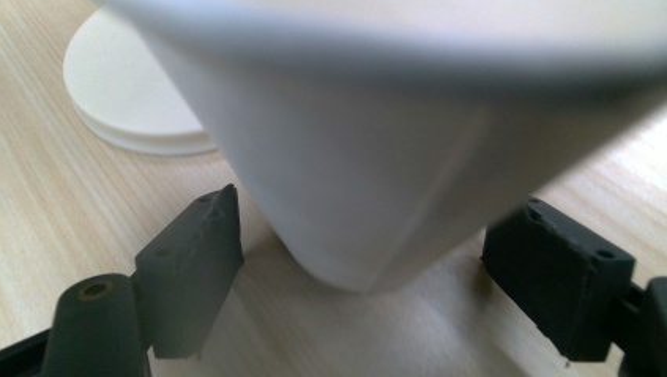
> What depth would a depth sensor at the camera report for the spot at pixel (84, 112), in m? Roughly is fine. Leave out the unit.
0.12
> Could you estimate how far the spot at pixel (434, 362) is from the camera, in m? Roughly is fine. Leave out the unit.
0.09
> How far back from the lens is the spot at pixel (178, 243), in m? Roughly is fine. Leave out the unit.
0.06
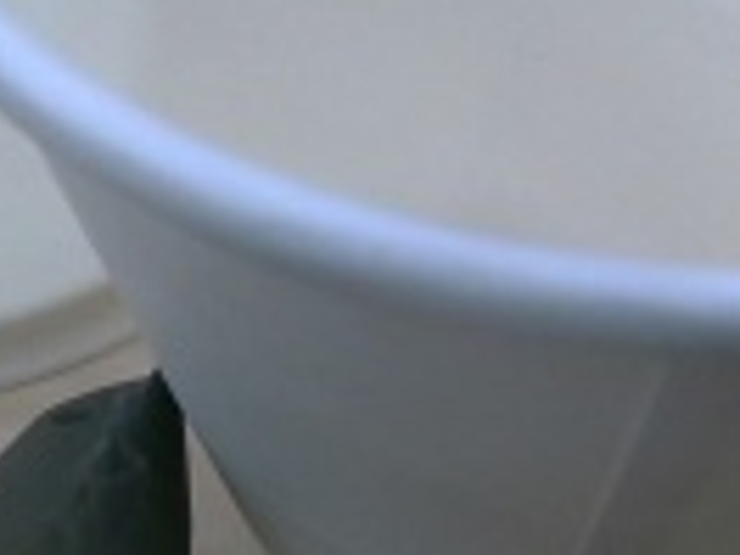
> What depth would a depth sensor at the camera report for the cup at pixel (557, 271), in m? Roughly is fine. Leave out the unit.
0.04
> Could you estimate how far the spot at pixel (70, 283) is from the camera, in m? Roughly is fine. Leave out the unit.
0.14
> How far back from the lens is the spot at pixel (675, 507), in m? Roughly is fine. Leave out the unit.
0.05
